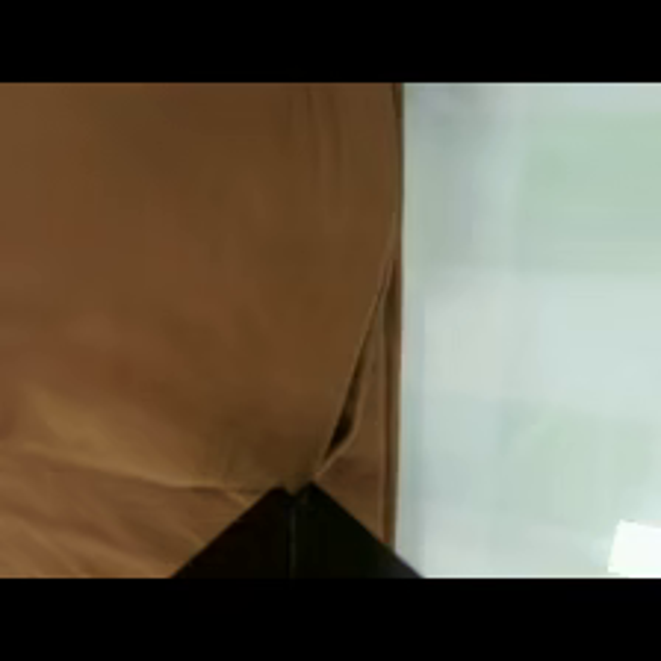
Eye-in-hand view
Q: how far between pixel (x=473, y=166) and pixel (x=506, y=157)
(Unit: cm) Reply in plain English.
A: Around 0.8 centimetres, point to point.
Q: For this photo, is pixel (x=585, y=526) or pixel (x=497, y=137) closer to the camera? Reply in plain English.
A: Looks like pixel (x=497, y=137).
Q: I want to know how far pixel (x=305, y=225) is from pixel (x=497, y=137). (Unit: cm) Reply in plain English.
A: About 5.7 centimetres apart.
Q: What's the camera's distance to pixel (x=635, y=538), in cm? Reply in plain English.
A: It's about 20.8 centimetres away.
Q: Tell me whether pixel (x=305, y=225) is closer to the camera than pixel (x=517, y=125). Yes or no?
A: No.
